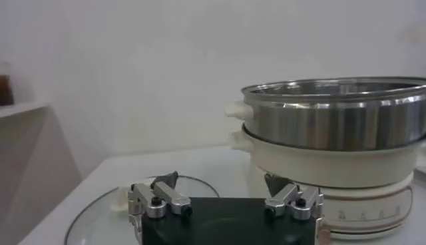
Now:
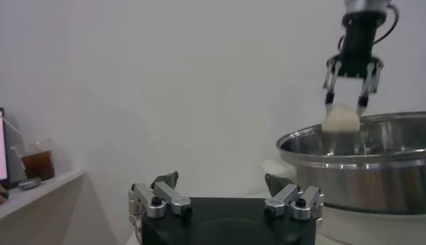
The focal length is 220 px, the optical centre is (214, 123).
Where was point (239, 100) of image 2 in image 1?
[217, 51]
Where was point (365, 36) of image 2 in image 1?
out of view
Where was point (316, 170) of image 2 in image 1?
[273, 109]
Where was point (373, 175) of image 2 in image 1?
[321, 115]
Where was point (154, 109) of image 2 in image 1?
[127, 47]
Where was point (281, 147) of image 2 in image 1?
[248, 94]
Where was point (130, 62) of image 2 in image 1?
out of view
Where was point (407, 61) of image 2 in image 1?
[385, 36]
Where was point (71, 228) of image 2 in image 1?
[33, 160]
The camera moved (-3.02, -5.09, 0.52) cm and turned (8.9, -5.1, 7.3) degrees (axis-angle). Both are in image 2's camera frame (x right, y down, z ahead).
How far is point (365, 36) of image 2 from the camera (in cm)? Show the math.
Same point in image 1: out of view, so can't triangulate
Depth ≈ 37.4 cm
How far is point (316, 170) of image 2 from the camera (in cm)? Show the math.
Same point in image 1: (273, 109)
Lens distortion: small
With the camera's turn undone = (273, 109) rotated by (-8.9, 5.1, -7.3) degrees = (294, 134)
Parallax in y = 134 - 170 = -36 px
Pixels from centre = 134 - 123 = 11 px
Depth = (focal length * move down - pixels from centre * move ahead) / parallax = (220 * (-5.09) - 11 * 0.52) / (-36) = (-1119.8 - 5.72) / (-36) = -1125.52 / (-36) = 31.3 cm
